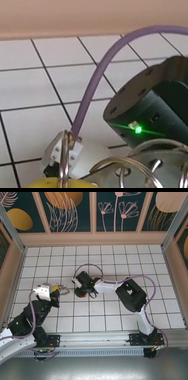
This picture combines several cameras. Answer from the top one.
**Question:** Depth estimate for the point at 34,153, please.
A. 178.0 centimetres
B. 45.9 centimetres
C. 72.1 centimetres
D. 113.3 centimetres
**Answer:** B

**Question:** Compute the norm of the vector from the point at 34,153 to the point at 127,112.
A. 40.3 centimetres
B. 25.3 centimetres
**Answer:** B

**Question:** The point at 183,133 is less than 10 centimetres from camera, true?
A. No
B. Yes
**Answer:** A

